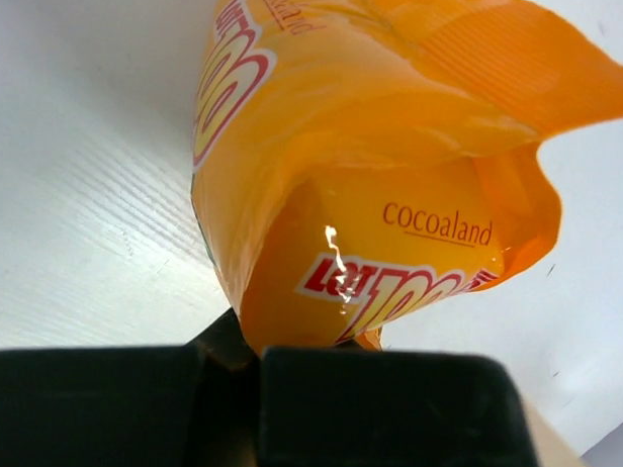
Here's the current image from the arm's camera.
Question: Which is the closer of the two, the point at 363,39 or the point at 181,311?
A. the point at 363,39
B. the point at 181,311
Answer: A. the point at 363,39

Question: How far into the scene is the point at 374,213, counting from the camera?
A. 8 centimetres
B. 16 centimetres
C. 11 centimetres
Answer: A. 8 centimetres

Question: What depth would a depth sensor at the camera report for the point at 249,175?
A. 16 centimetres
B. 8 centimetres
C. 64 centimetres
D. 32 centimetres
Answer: B. 8 centimetres

